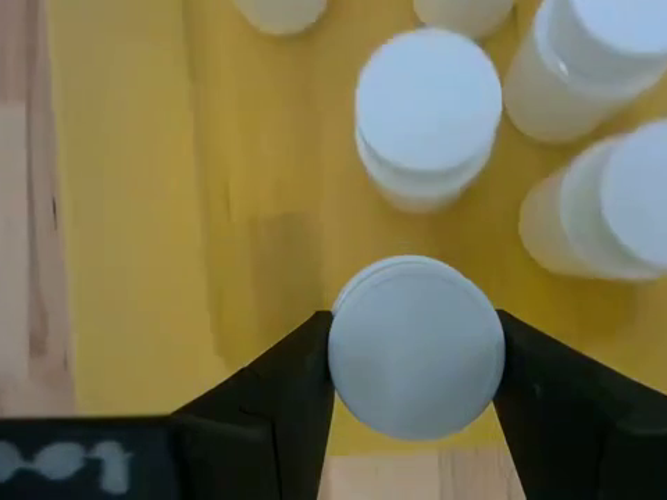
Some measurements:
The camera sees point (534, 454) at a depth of 7.6 cm.
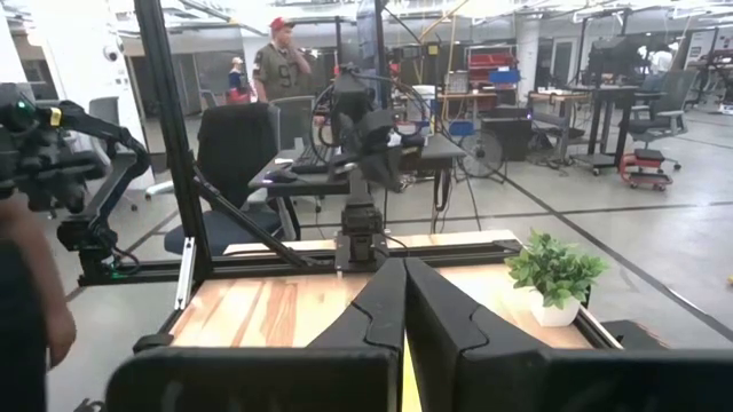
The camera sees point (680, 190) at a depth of 379.1 cm.
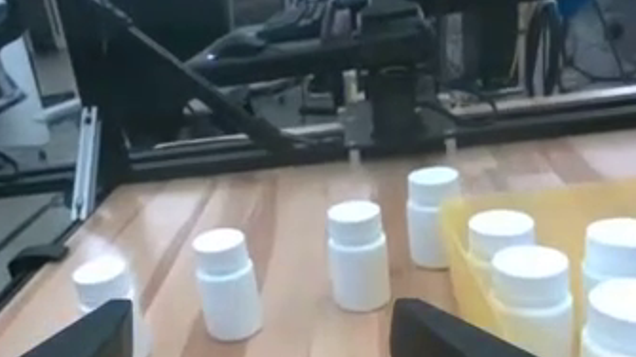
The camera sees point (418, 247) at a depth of 49.2 cm.
